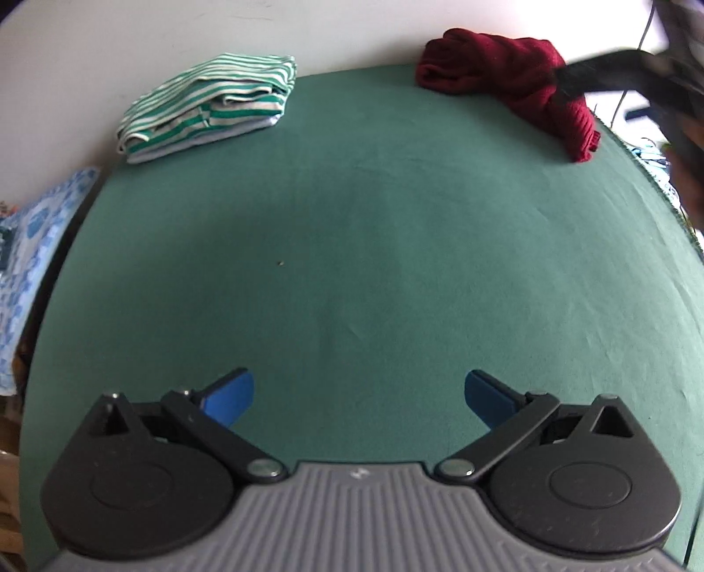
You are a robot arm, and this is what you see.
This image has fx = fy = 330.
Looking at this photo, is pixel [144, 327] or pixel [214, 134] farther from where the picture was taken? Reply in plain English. Pixel [214, 134], by depth.
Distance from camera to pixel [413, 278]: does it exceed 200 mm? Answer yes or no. yes
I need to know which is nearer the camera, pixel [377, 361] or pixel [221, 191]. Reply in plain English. I'd say pixel [377, 361].
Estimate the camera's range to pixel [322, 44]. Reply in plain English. Close to 429 mm.
